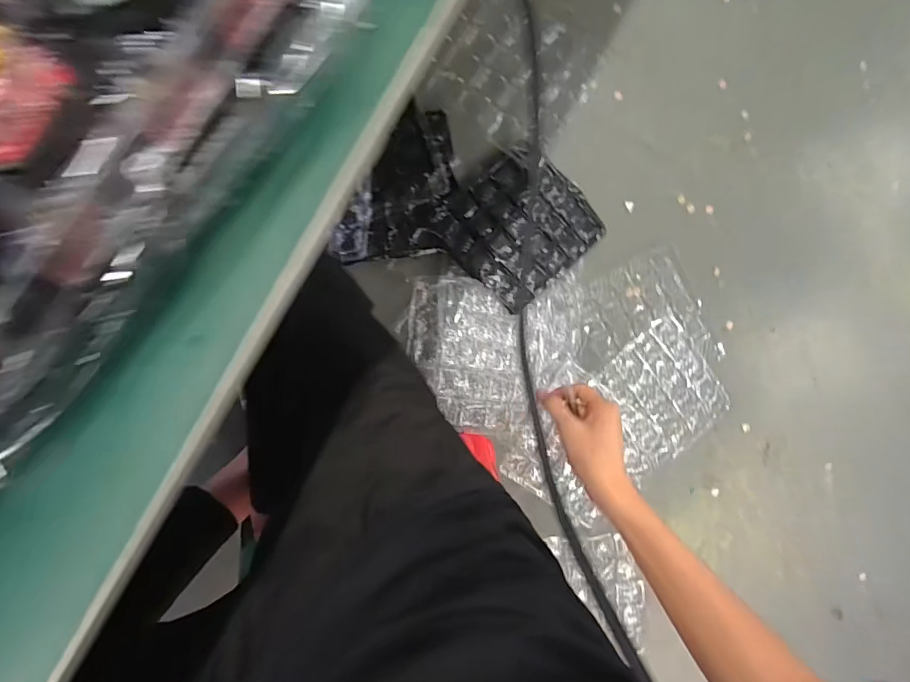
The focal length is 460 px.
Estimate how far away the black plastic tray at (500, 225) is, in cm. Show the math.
Endpoints: (470, 171), (568, 268)
True span ≈ 27.8 cm
Span in pixels = √((568 - 470)² + (268 - 171)²) = 138 px
Distance from the camera = focal length × true span / span in pixels = 460 × 27.8 / 138 = 92.7 cm
